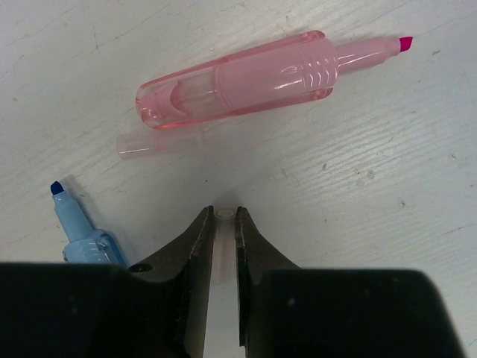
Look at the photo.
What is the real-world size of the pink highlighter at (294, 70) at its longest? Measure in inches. 4.6 in.
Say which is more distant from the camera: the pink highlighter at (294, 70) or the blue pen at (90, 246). The blue pen.
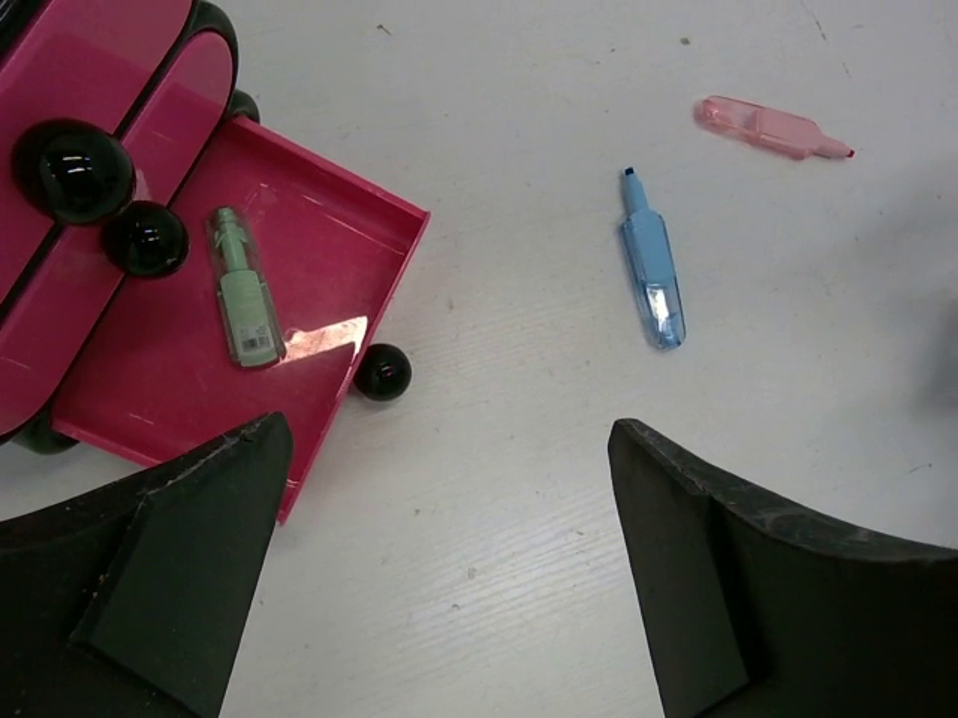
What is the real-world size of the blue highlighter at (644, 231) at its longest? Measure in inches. 4.6 in.
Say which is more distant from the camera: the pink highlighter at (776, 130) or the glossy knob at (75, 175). The pink highlighter.
